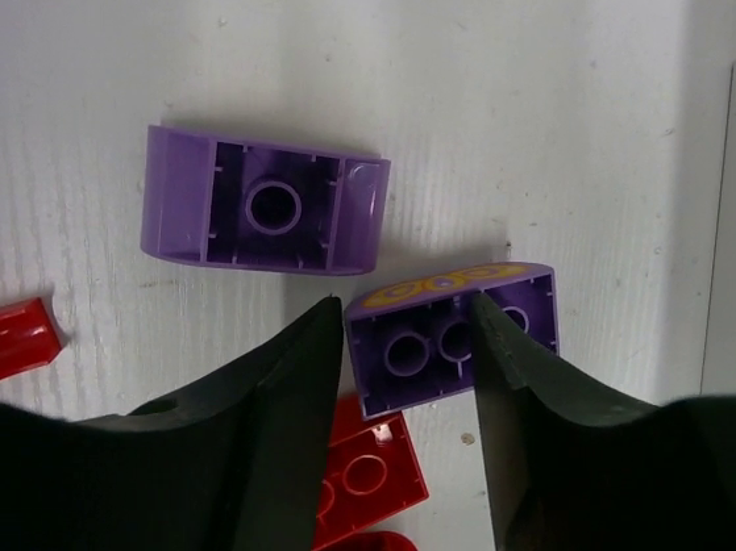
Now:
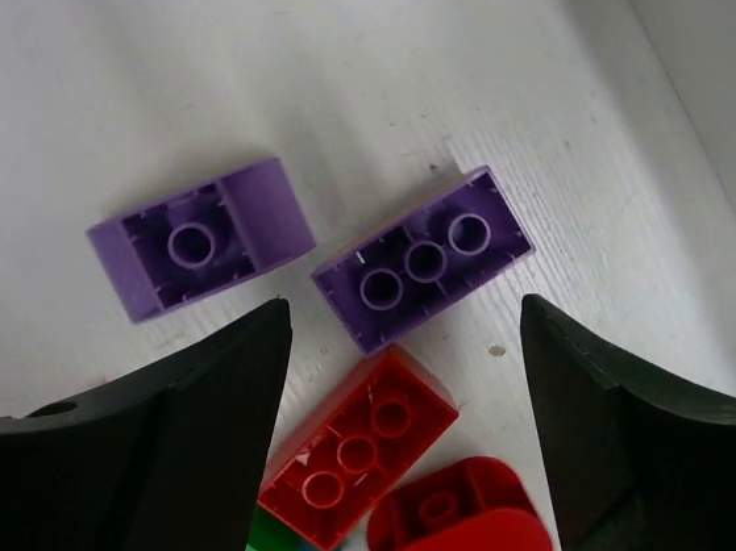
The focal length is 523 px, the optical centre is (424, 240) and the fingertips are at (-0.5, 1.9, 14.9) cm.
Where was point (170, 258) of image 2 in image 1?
[244, 209]
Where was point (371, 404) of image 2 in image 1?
[353, 456]
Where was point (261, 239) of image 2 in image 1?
[342, 238]
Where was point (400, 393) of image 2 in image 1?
[386, 455]
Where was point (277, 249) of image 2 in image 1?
[352, 256]
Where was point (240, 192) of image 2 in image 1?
[352, 181]
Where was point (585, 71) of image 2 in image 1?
[662, 228]
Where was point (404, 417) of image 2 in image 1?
[377, 480]
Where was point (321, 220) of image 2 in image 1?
[385, 242]
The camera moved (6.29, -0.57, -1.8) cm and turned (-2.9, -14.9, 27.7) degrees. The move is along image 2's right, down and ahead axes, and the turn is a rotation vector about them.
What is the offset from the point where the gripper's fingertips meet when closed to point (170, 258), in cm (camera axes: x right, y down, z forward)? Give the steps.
Same point in image 1: (244, 209)
Lens distortion: small
Corrected for the turn = (244, 209) rotated by (2.9, 14.9, -27.7) degrees = (381, 237)
Parallax in x = 381 - 170 = 211 px
Pixels from centre = 381 - 424 = -43 px
Depth = (focal length · move right - pixels from centre · move ahead) / parallax = (523 · 6.29 - (-43) · (-1.8)) / 211 = (3289.67 - 77.4) / 211 = 3212.27 / 211 = 15.2 cm
Right of the camera = (x - centre x) · depth / focal length = (170 - 424) · 15.2 / 523 = -7.4 cm
Down from the camera = (y - centre y) · depth / focal length = (258 - 240) · 15.2 / 523 = 0.5 cm
Offset = (right, down, depth) - fingertips = (-7.4, 0.5, 15.2) - (-0.5, 1.9, 14.9) = (-6.9, -1.4, 0.3) cm
Between the fingers? no
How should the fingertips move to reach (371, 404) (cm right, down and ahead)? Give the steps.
Same point in image 1: (353, 456)
Lens distortion: small
Corrected for the turn = (353, 456) rotated by (2.9, 14.9, -27.7) degrees = (588, 407)
Parallax in x = 588 - 371 = 217 px
Pixels from centre = 588 - 424 = 164 px
Depth = (focal length · move right - pixels from centre · move ahead) / parallax = (523 · 6.29 - 164 · (-1.8)) / 217 = (3289.67 - (-295.2)) / 217 = 3584.87 / 217 = 16.5 cm
Right of the camera = (x - centre x) · depth / focal length = (371 - 424) · 16.5 / 523 = -1.7 cm
Down from the camera = (y - centre y) · depth / focal length = (404 - 240) · 16.5 / 523 = 5.2 cm
Offset = (right, down, depth) - fingertips = (-1.7, 5.2, 16.5) - (-0.5, 1.9, 14.9) = (-1.2, 3.3, 1.6) cm
Between the fingers? no
